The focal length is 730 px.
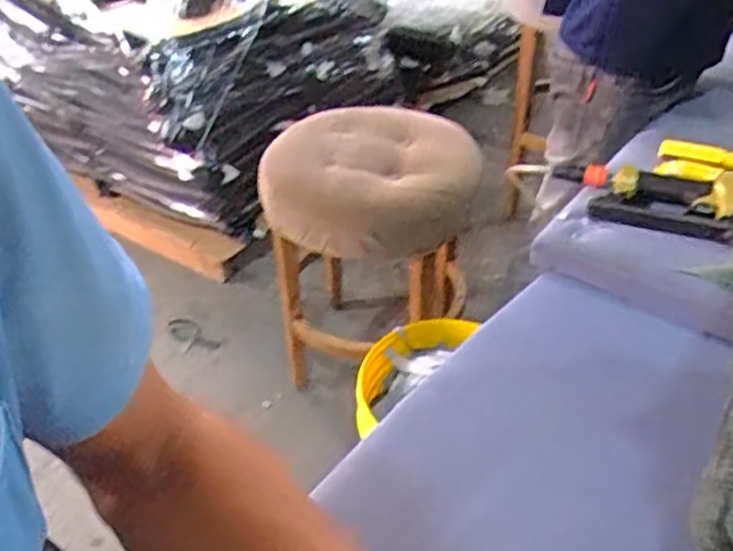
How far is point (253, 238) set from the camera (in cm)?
212.1

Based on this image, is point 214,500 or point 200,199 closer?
point 214,500

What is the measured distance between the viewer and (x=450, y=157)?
1.544 meters

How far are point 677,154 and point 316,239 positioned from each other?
660 mm

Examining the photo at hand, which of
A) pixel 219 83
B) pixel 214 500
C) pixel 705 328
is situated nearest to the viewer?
pixel 214 500

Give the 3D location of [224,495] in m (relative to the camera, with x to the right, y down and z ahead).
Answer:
(-0.069, 0.107, 0.353)

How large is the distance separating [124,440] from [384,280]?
1.680m

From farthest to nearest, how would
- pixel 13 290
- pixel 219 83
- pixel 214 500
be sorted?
1. pixel 219 83
2. pixel 214 500
3. pixel 13 290

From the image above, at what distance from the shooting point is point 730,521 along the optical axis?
42.4cm

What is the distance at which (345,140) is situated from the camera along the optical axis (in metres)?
1.590

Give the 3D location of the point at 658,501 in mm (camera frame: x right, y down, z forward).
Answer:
(273, 211, 680)

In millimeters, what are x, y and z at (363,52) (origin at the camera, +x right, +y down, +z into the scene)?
(-10, -767, 2502)

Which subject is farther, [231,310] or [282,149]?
[231,310]

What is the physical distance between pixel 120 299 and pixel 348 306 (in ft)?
5.887

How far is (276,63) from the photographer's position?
2.169 meters

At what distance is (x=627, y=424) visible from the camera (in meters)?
0.760

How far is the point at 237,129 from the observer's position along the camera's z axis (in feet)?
7.074

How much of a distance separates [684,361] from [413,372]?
0.618 meters

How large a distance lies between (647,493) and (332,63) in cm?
193.3

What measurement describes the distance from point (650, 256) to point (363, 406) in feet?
1.921

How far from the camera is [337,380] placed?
71.03 inches

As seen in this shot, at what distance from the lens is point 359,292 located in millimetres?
2066
